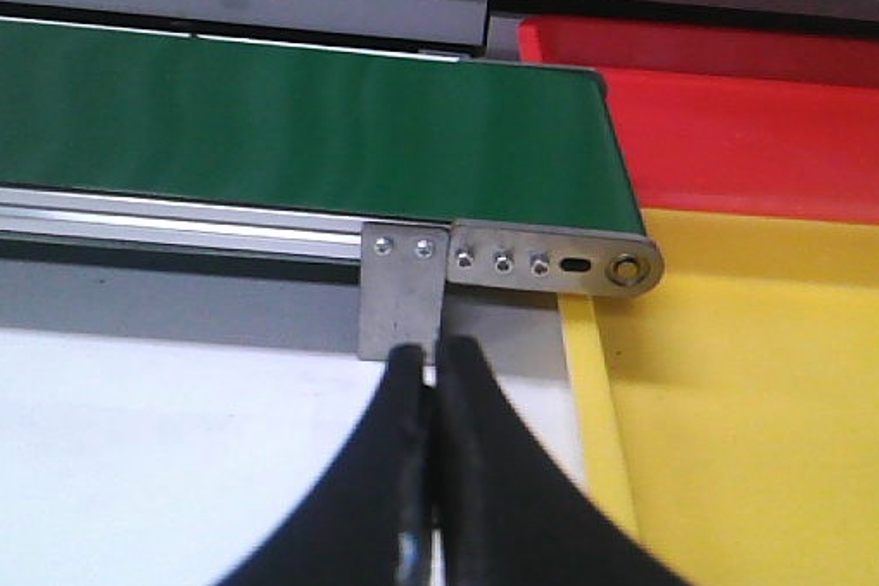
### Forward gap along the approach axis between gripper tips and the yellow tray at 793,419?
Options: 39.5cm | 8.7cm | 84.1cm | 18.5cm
18.5cm

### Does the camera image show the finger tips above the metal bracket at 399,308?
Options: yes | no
no

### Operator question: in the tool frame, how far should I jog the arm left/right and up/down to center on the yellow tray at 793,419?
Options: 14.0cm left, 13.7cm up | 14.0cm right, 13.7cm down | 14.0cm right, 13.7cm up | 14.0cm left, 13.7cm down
14.0cm right, 13.7cm down

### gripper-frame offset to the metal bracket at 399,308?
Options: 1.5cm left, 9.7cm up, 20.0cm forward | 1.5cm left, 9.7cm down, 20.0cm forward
1.5cm left, 9.7cm down, 20.0cm forward

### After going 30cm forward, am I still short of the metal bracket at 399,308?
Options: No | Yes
No

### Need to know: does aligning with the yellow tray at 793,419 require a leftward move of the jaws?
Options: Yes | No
No

